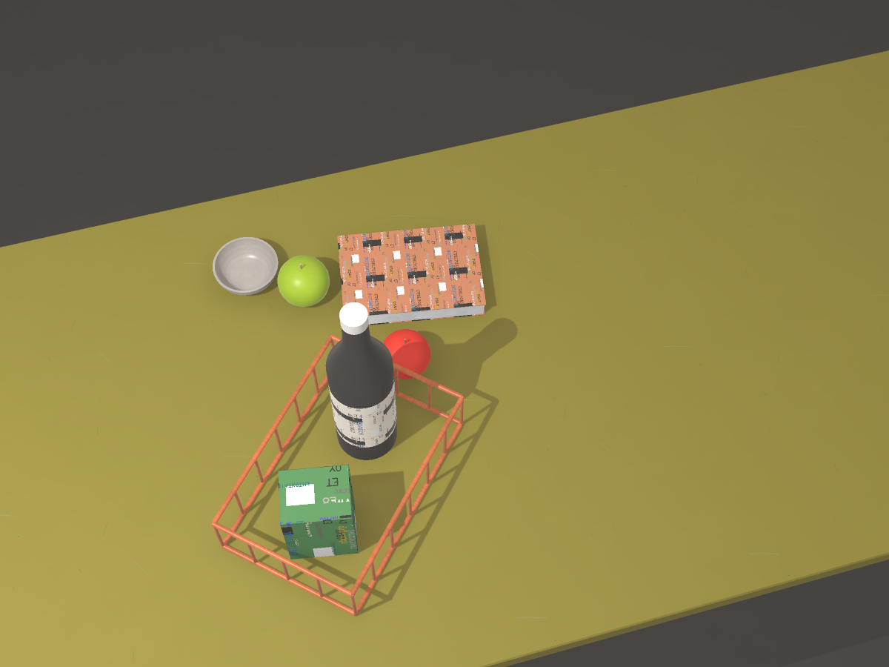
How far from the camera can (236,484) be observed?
1470mm

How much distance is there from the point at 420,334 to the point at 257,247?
0.268 m

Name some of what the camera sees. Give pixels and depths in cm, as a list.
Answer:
- bowl (245, 265): 170.5 cm
- box (318, 511): 141.4 cm

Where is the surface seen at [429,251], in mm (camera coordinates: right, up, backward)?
(-20, 109, -1691)

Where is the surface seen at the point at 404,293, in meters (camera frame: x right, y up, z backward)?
(-0.052, 0.053, -1.660)

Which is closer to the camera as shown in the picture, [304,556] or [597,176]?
[304,556]

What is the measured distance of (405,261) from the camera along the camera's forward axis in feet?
5.520

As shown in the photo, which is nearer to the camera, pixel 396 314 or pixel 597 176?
pixel 396 314

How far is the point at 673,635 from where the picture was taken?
2.110 metres

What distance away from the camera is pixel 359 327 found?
132.7cm

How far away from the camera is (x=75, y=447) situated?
5.187ft

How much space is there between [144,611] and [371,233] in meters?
0.569

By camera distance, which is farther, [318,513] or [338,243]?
[338,243]

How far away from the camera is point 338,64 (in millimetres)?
2692

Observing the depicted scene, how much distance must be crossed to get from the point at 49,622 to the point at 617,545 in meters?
0.675

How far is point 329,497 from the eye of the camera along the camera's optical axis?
1.422 meters

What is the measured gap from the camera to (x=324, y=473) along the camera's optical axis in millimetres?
1436

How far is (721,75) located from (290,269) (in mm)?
1391
